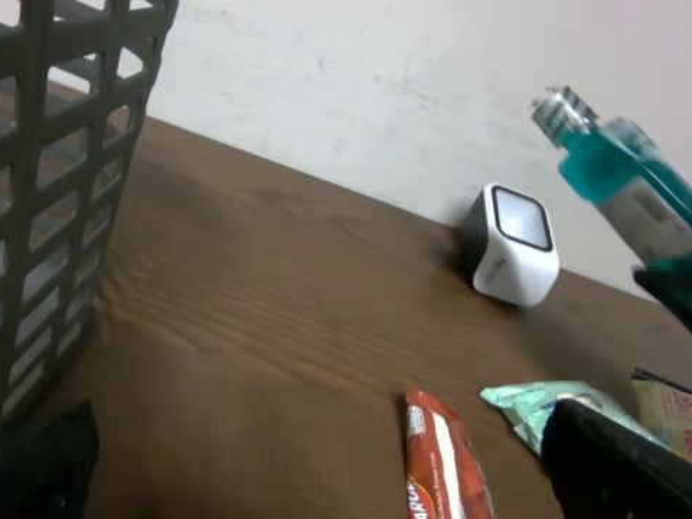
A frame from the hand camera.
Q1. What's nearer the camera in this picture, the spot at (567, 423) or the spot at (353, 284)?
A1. the spot at (567, 423)

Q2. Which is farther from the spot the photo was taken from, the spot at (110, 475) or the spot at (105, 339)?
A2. the spot at (105, 339)

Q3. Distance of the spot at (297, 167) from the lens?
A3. roughly 24 in

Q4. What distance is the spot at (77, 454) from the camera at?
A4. roughly 4 in

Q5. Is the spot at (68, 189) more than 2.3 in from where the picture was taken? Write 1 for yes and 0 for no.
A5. 1

